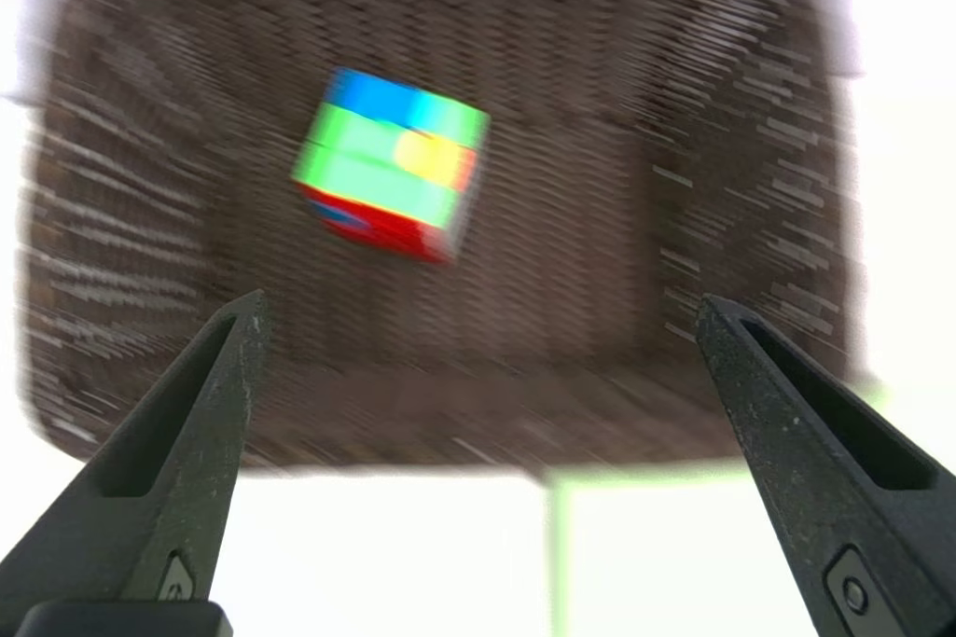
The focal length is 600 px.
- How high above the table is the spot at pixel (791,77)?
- about 0.096 m
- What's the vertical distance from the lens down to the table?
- about 0.306 m
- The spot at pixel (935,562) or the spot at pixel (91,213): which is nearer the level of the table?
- the spot at pixel (91,213)
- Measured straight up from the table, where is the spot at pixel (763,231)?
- about 0.074 m
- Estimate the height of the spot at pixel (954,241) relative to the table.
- about 0.000 m
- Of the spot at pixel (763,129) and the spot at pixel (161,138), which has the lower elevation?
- the spot at pixel (161,138)
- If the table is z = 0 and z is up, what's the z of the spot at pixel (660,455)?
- about 0.097 m
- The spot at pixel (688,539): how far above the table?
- about 0.000 m
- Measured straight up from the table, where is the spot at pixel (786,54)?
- about 0.096 m
